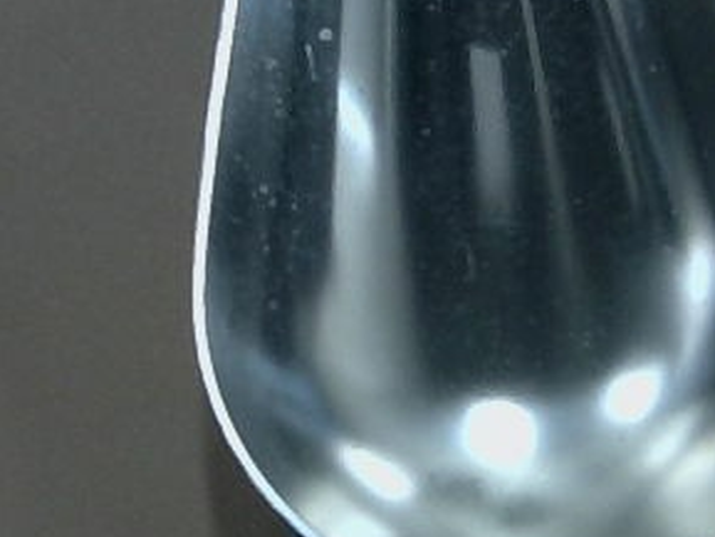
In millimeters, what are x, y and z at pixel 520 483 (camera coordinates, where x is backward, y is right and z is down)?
(-200, 28, 37)

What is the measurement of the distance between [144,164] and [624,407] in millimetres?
100

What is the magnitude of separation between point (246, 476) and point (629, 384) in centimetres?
7.3

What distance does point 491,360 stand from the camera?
0.20m

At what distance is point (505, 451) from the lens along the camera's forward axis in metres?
0.20

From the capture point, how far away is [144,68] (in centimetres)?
21.8

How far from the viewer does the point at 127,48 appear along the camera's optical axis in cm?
21.8

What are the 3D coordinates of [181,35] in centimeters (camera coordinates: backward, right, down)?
(-21.7, -3.4, -4.4)

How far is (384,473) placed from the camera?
0.20 m

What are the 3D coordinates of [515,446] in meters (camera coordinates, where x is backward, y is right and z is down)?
(-0.201, 0.028, 0.031)

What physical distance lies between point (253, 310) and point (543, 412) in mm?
54

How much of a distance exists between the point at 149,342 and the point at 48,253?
0.03m

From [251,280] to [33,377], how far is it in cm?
4.8

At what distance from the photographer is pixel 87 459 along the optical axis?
218mm

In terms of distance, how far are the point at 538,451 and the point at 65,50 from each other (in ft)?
0.38

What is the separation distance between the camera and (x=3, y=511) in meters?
0.22

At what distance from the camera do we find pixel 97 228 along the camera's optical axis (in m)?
0.22

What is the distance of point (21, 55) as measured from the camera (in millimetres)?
218
